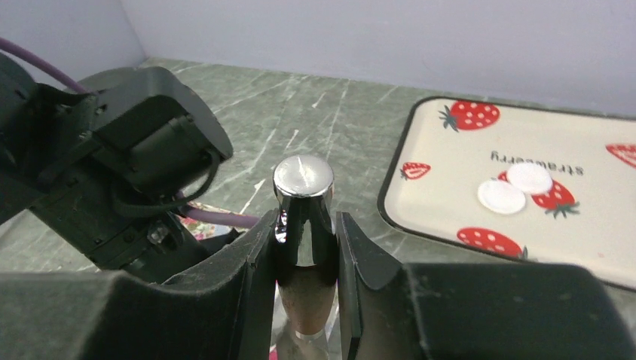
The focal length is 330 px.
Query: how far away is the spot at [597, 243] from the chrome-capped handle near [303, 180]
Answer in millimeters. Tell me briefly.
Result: Estimated: 398 mm.
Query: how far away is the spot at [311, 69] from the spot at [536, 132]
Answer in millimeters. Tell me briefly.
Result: Estimated: 408 mm.
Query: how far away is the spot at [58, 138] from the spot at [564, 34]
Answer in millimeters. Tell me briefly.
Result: Estimated: 569 mm.
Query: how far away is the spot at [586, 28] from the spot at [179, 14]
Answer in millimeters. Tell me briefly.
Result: Estimated: 722 mm.
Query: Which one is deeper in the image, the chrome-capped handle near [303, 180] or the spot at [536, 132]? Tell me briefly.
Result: I'd go with the spot at [536, 132].
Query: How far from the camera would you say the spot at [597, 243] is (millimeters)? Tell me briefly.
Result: 342 mm, roughly.
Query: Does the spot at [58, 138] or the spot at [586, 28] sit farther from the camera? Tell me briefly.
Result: It's the spot at [586, 28].
